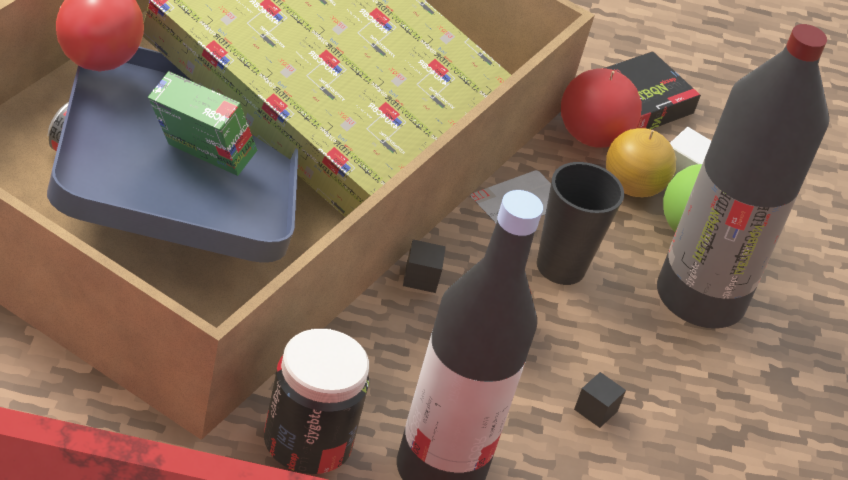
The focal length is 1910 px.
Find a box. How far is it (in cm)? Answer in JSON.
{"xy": [203, 123], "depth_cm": 164.4}
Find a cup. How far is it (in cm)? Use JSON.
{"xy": [576, 220], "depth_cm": 170.6}
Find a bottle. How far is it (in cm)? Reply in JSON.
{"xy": [475, 356], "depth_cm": 144.0}
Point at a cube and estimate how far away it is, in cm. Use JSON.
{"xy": [599, 399], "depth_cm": 163.7}
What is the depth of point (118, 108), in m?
1.747
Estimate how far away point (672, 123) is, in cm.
197.7
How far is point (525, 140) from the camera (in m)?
1.902
